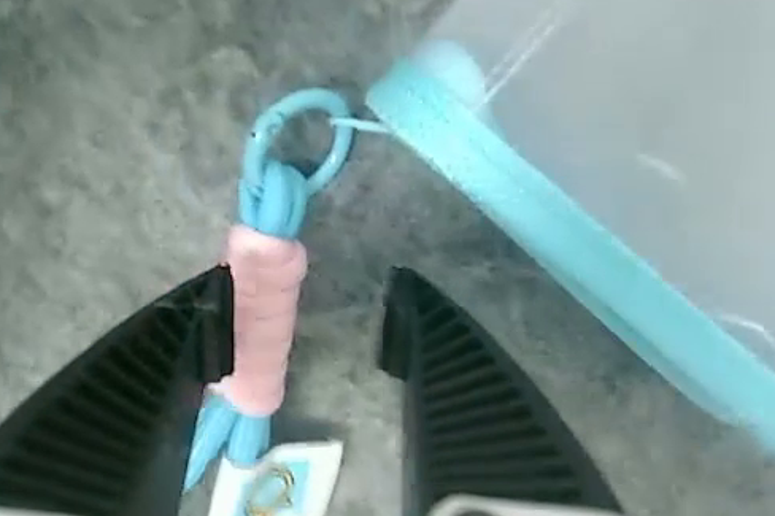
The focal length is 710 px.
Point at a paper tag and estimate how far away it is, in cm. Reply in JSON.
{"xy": [269, 505], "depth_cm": 16.1}
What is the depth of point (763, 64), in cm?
13.9
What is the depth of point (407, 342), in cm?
11.0
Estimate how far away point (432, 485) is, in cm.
8.2
